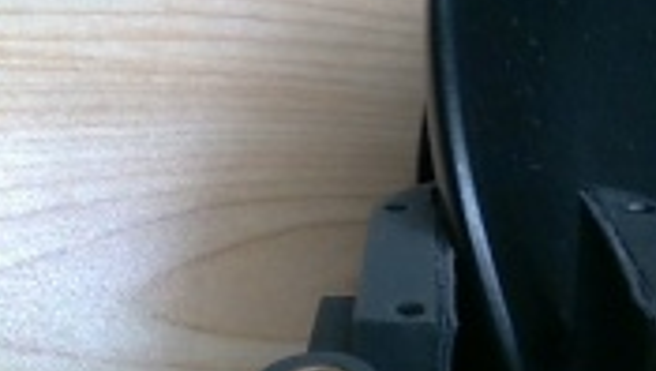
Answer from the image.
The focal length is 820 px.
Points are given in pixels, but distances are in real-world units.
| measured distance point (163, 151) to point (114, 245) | 20 millimeters |
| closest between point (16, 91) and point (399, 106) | point (16, 91) |
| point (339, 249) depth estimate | 153 millimeters |
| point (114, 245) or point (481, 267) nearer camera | point (481, 267) |
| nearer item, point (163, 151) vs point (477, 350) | point (477, 350) |
